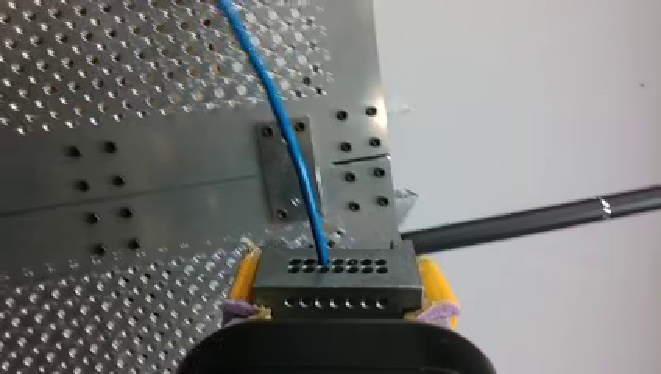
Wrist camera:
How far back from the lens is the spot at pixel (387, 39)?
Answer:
Somewhere near 456 millimeters.
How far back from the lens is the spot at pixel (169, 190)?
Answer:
Somewhere near 435 millimeters.
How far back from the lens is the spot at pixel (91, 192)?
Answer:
Somewhere near 424 millimeters.
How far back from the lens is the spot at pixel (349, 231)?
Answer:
Somewhere near 472 millimeters.
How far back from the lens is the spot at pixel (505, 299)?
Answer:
Somewhere near 550 millimeters.
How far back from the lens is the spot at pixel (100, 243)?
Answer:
Somewhere near 433 millimeters.
